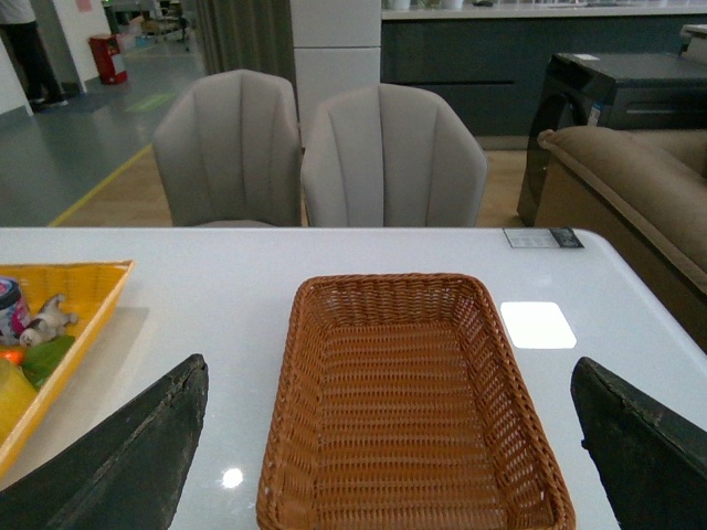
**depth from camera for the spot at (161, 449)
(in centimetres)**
7.9 centimetres.

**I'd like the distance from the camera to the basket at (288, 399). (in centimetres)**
42.2 centimetres.

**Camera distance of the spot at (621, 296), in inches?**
Roughly 26.9 inches.

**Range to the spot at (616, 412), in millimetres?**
It's about 84 millimetres away.

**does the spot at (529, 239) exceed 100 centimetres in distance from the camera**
no

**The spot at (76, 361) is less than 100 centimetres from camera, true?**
yes

